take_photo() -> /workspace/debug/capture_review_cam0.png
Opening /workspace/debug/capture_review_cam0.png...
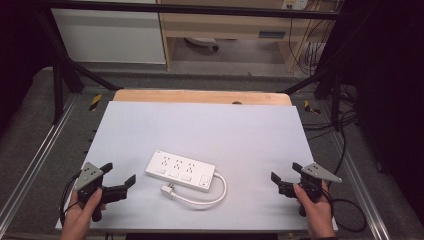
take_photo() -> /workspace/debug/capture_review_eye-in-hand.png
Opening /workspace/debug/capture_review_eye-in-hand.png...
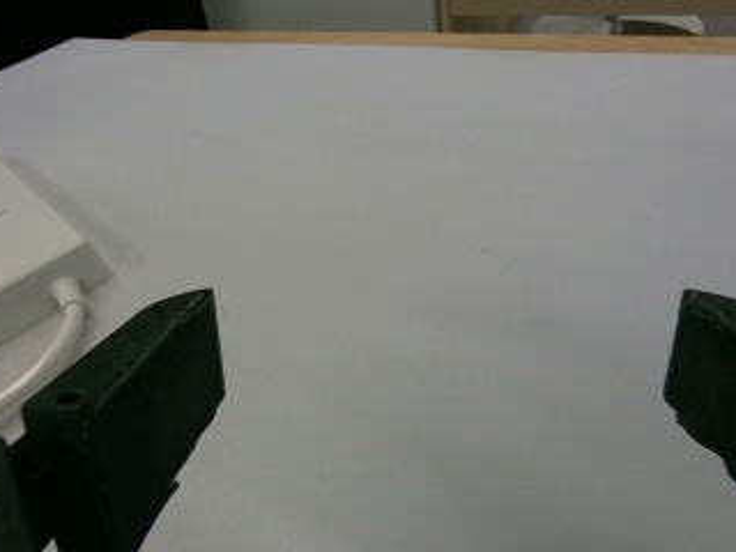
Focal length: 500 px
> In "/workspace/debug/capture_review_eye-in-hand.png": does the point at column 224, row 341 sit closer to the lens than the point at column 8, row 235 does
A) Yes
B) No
A
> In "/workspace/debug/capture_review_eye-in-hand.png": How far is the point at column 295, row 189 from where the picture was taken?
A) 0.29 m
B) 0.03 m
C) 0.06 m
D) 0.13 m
A
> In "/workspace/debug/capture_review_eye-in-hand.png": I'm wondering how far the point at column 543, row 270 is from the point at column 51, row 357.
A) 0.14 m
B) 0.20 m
B
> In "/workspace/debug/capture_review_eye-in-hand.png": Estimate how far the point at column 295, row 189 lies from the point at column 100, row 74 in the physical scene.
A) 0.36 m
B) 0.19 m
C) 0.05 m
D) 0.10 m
A
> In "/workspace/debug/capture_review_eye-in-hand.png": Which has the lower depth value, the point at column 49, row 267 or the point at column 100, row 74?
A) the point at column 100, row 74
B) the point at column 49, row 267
B
